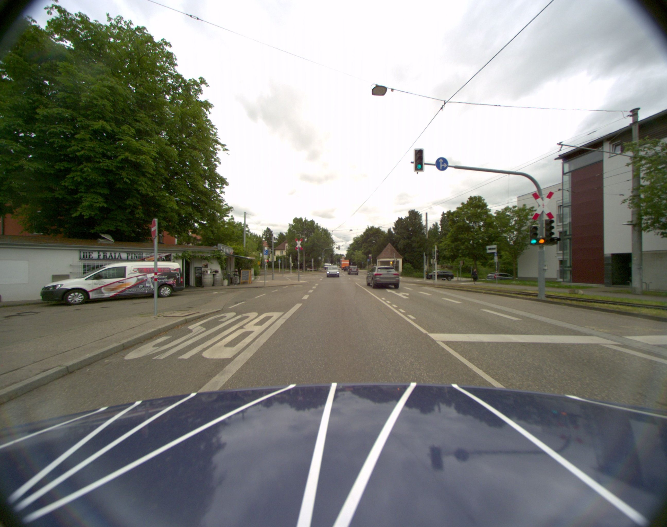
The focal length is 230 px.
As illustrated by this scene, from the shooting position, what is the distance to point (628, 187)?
16.0m

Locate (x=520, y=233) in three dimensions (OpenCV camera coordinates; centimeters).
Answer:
(1897, -331, 2398)

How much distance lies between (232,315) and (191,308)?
2.67 meters

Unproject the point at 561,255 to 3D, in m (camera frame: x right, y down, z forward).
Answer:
(21.78, -1.02, 22.54)

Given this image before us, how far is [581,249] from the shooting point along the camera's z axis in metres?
18.7

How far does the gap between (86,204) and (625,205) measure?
34.4 meters

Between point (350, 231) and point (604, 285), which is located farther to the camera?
point (350, 231)

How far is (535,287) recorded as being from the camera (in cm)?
1990

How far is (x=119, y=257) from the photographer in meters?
12.6

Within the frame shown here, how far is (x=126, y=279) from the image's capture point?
34.9 ft

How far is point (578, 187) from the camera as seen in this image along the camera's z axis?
18996 millimetres

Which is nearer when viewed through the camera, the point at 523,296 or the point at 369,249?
the point at 523,296

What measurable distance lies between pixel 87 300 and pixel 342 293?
11760 millimetres

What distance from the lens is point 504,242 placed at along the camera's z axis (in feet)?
93.4

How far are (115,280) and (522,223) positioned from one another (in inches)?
1262

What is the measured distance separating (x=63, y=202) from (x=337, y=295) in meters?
16.2

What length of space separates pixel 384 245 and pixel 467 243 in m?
19.8

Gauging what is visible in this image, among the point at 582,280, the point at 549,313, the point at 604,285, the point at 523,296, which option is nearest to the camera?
the point at 549,313

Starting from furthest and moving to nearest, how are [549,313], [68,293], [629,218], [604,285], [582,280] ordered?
[582,280], [604,285], [629,218], [68,293], [549,313]

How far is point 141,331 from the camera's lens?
5838 millimetres

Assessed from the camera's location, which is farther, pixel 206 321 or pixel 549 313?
pixel 549 313

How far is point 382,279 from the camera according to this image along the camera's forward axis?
1465cm

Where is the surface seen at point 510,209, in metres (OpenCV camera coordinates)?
(17.99, -5.80, 23.94)
